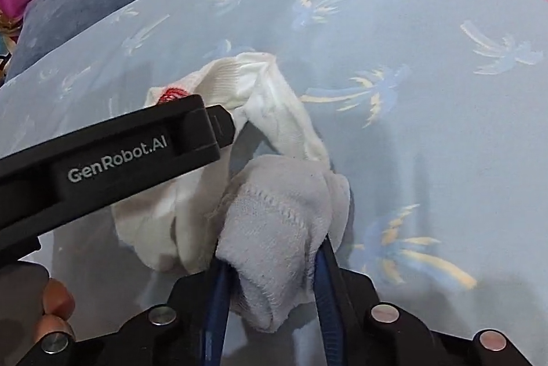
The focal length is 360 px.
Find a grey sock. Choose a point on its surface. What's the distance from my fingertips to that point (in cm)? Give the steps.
Where the fingertips would meet: at (276, 260), depth ~ 12.9 cm
Grey sock: at (279, 210), depth ~ 10.2 cm
Ahead = object depth - fingertip depth = 10.2 - 12.9 = -2.7 cm
Right of the fingertips ~ 0.0 cm
Down from the fingertips ~ -2.3 cm
Total distance = sqrt(ahead**2 + right**2 + down**2) = sqrt((-2.7)**2 + 0.0**2 + (-2.3)**2) = 3.5 cm
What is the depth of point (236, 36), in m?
0.239
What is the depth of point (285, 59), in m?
0.209
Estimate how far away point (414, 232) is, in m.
0.132
